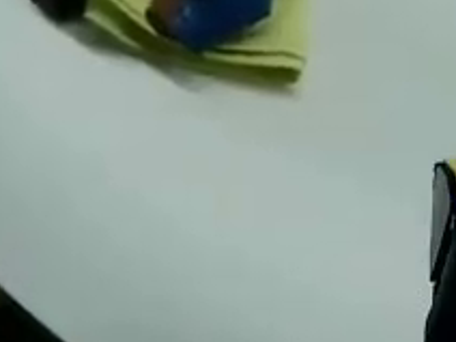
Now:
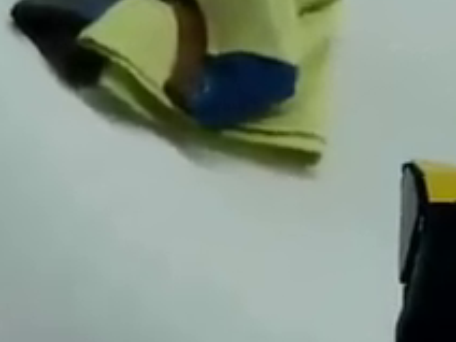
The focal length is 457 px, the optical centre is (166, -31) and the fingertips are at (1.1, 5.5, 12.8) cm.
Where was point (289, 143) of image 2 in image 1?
[269, 62]
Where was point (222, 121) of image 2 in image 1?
[203, 43]
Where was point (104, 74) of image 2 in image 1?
[88, 7]
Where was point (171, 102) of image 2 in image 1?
[152, 28]
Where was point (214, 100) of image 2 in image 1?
[194, 23]
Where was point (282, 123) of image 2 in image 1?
[261, 44]
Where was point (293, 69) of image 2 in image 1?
out of view
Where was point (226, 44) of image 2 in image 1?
out of view
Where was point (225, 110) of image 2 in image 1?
[205, 33]
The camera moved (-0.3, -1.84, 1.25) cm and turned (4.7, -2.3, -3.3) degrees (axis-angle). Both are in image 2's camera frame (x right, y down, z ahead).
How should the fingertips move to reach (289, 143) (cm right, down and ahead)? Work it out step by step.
In image 1: (269, 62)
Lens distortion: too large to triangulate
Depth by eye ≈ 23.4 cm
Right of the camera ≈ 6.8 cm
Down from the camera ≈ 9.6 cm
From the fingertips = (right, down, depth) − fingertips = (6.8, 9.6, 23.4) − (1.1, 5.5, 12.8) = (5.7, 4.1, 10.6) cm
Between the fingers? no
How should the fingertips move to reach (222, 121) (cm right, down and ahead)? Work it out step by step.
In image 1: (203, 43)
Lens distortion: too large to triangulate
Depth by eye ≈ 23.6 cm
Right of the camera ≈ 3.1 cm
Down from the camera ≈ 8.2 cm
From the fingertips = (right, down, depth) − fingertips = (3.1, 8.2, 23.6) − (1.1, 5.5, 12.8) = (2.0, 2.7, 10.8) cm
Between the fingers? no
